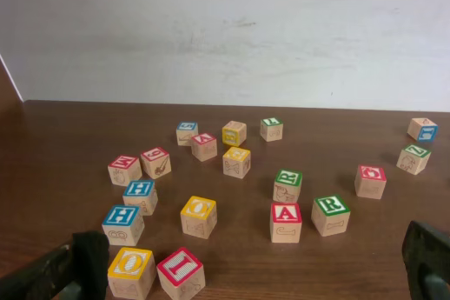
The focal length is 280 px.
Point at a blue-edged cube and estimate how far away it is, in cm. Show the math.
Position in the image: (123, 223)
Edge pixels: (102, 225), (143, 225)
Size in pixels = 143 − 102 = 41 px
Physical size ≈ 4.2 cm
Distance = focal length × physical size ÷ size in pixels = 280 × 4.2 ÷ 41 = 28.7 cm
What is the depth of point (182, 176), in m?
0.404
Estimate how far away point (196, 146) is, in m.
0.430
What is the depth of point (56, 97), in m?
0.656
